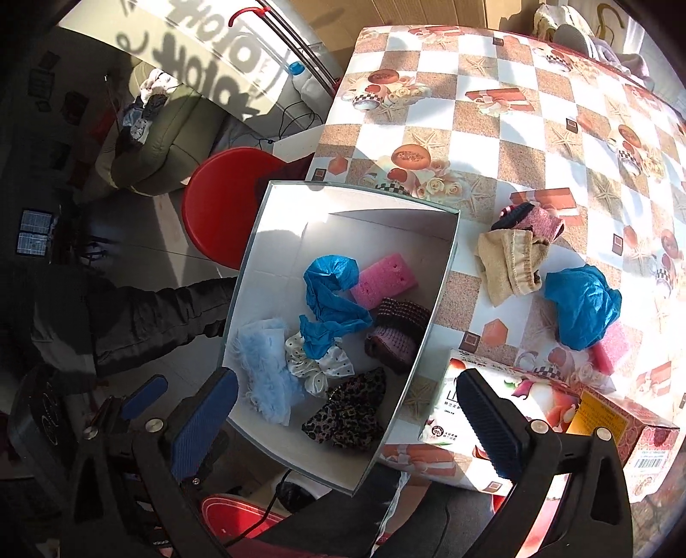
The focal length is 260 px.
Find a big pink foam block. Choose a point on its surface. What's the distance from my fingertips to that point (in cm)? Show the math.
Where the fingertips would meet: at (347, 366), depth ≈ 12.9 cm
Big pink foam block: at (389, 277), depth ≈ 28.7 cm
Ahead = object depth - fingertip depth = 28.7 - 12.9 = 15.8 cm
Right of the fingertips ≈ 4.7 cm
Down from the fingertips ≈ -5.3 cm
Straight-line distance = √(ahead² + right² + down²) = √(15.8² + 4.7² + (-5.3)²) = 17.3 cm
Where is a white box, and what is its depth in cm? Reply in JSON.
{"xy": [303, 221], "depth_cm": 34.6}
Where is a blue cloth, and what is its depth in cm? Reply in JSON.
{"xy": [329, 274], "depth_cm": 30.2}
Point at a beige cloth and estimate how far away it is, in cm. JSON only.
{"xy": [510, 254], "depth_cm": 21.1}
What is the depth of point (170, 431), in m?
0.063
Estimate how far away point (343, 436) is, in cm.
26.9
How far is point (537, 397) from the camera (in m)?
0.183
